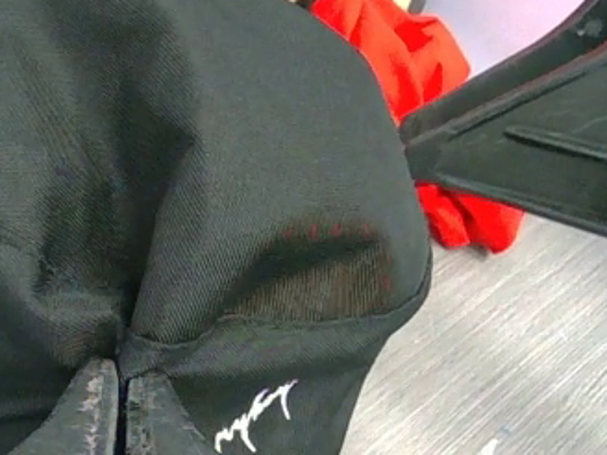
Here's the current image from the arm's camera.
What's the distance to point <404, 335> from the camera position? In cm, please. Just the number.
61.2
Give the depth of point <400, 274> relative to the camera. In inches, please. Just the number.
6.6
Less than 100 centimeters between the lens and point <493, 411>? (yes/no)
yes
